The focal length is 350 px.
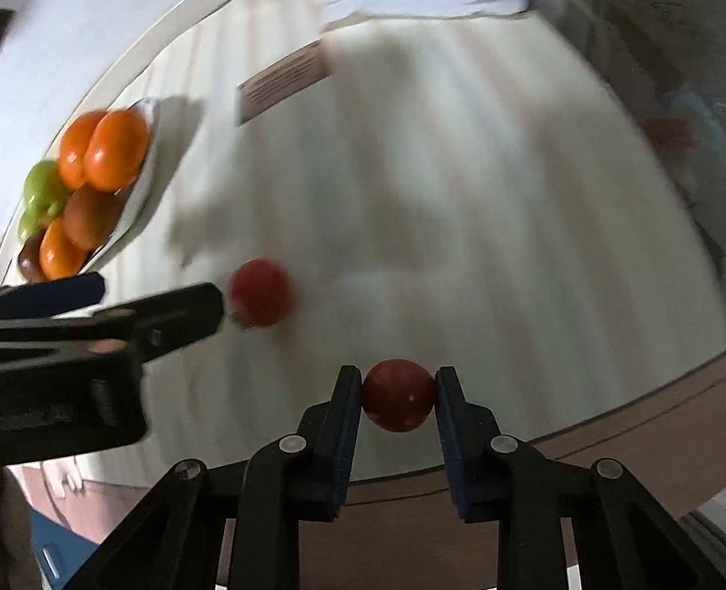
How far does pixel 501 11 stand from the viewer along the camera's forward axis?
5.87 inches

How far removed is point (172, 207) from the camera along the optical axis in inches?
8.99

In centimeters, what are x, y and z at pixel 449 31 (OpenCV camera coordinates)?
(4.9, -16.0, 16.7)

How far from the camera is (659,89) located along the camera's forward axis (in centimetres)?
19.9

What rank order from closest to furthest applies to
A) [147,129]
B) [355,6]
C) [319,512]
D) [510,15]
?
1. [319,512]
2. [510,15]
3. [355,6]
4. [147,129]

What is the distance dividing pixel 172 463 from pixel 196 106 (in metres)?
0.275

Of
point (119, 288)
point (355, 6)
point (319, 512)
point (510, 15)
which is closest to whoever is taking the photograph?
point (319, 512)

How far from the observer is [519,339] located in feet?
0.427

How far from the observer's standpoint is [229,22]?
26.9 cm

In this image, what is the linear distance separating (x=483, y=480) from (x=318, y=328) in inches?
4.42

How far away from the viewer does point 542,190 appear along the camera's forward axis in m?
0.135

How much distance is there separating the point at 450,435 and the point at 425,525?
81 mm

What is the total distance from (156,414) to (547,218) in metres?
0.258

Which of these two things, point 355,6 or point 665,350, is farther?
point 355,6

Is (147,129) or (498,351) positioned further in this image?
(147,129)

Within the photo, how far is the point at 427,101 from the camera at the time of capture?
0.538 ft

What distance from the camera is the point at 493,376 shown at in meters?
0.132

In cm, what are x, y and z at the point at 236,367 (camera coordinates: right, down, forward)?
(-6.8, 3.9, 18.0)

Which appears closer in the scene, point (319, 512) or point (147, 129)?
point (319, 512)

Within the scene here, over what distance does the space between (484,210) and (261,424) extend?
14.9 cm

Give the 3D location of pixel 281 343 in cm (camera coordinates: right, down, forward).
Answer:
(-4.0, 2.4, 17.1)

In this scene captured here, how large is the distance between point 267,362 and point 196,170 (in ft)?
0.496

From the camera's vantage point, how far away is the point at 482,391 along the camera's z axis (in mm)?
132
